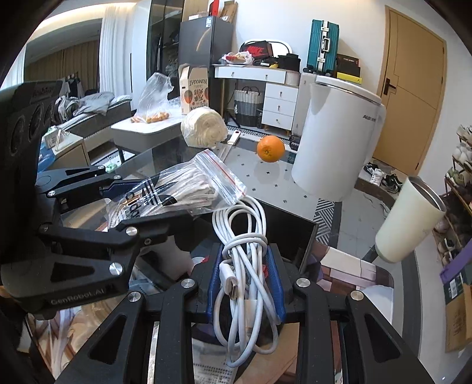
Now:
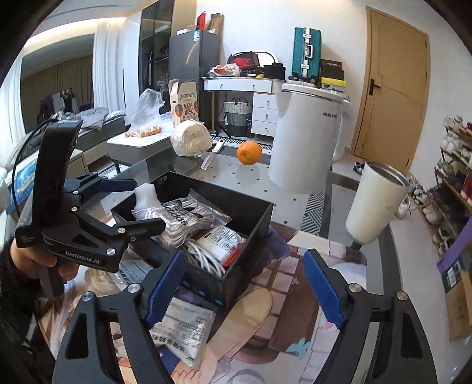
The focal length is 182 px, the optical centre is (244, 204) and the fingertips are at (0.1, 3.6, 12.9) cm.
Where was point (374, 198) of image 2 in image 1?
[413, 219]
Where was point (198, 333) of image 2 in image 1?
[226, 375]
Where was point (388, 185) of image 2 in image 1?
[429, 208]
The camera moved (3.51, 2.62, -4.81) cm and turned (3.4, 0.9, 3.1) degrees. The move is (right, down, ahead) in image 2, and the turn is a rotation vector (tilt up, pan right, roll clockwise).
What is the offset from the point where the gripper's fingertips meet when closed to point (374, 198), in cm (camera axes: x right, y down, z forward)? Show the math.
In image 1: (413, 219)
Lens distortion: too large to triangulate
Depth by eye: about 21.0 cm
Right of the camera: about 18.4 cm
Down from the camera: about -0.9 cm
From the fingertips = (right, down, depth) - fingertips = (18.4, -0.9, 21.0) - (0.1, 3.6, 12.9) = (18.3, -4.5, 8.1) cm
Between the fingers? no
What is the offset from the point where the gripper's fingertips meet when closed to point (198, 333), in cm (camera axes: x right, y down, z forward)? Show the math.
In image 1: (226, 375)
Lens distortion: too large to triangulate
Depth by eye: about 14.1 cm
Right of the camera: about -4.5 cm
Down from the camera: about 12.6 cm
From the fingertips = (right, down, depth) - fingertips = (-4.5, 12.6, 14.1) - (0.1, 3.6, 12.9) = (-4.6, 9.0, 1.2) cm
Between the fingers? no
